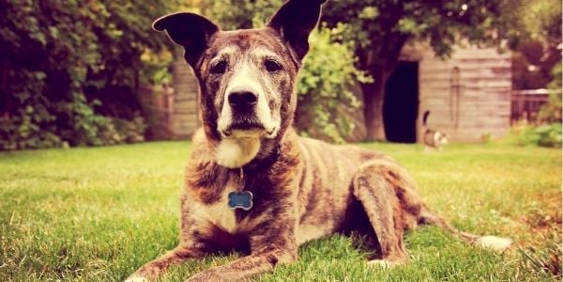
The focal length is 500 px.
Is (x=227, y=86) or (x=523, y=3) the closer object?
(x=227, y=86)

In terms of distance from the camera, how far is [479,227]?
396 centimetres

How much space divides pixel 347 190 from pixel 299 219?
22.0 inches

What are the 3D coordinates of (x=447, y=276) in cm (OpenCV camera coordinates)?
(83, 68, 252)

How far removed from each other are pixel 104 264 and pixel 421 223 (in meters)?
2.33

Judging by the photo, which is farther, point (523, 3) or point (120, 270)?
point (523, 3)

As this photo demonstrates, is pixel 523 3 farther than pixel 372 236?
Yes

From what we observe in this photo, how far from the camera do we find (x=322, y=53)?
9.82m

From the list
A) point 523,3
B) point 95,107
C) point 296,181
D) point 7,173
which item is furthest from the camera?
point 523,3

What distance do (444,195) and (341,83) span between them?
17.6ft

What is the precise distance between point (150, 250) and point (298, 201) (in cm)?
93

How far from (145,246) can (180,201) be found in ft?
1.08

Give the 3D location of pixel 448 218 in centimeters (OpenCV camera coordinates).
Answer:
(142, 66, 426)

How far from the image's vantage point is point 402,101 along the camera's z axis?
19.6 meters

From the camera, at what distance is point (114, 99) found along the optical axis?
43.0ft

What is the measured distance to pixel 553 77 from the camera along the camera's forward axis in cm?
1834

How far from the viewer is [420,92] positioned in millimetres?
16828

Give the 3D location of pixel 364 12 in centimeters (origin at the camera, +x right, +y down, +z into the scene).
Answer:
(206, -318, 1240)

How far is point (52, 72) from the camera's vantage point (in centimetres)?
414

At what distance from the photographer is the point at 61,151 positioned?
17.4 feet

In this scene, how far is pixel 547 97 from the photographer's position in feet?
59.2

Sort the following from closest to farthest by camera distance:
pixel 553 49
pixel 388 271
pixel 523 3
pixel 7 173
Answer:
pixel 388 271
pixel 7 173
pixel 523 3
pixel 553 49

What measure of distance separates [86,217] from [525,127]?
14711 mm
